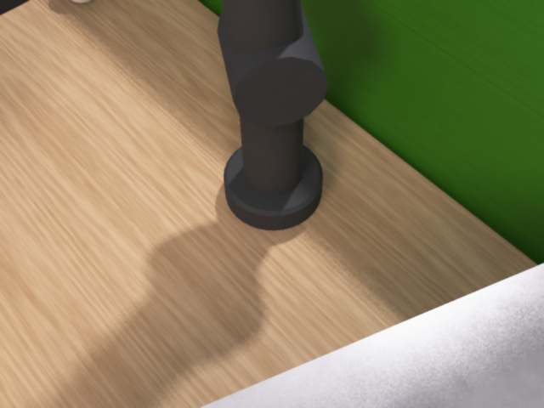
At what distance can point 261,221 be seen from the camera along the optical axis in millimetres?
728

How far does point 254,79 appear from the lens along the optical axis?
1.857 feet

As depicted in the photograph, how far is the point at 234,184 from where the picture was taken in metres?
0.736

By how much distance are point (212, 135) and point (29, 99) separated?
23.6 centimetres

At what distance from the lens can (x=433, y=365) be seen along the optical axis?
0.444m

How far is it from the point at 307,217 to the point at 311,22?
227 mm

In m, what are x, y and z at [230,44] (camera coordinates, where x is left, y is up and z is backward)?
(0.035, 0.134, -0.590)

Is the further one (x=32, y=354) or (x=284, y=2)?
(x=32, y=354)

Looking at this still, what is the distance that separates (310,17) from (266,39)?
0.258 metres

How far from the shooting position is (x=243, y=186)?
73.4cm

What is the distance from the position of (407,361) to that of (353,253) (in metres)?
0.285

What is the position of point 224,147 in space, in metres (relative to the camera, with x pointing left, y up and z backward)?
(0.055, 0.065, -0.811)

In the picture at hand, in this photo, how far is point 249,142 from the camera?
0.670 m

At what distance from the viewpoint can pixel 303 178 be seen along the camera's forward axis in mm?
739

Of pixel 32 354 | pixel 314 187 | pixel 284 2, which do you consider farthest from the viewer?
pixel 314 187

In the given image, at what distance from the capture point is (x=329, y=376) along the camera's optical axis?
441 millimetres

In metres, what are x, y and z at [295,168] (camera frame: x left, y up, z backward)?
(-0.023, 0.035, -0.705)

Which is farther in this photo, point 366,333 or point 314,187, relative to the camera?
point 314,187

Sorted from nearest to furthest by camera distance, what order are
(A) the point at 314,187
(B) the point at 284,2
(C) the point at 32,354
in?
(B) the point at 284,2 → (C) the point at 32,354 → (A) the point at 314,187

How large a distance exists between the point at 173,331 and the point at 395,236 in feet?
0.818

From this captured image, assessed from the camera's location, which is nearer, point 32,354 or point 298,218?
point 32,354

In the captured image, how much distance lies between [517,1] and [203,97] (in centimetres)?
40.9

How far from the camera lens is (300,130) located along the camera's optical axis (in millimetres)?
667
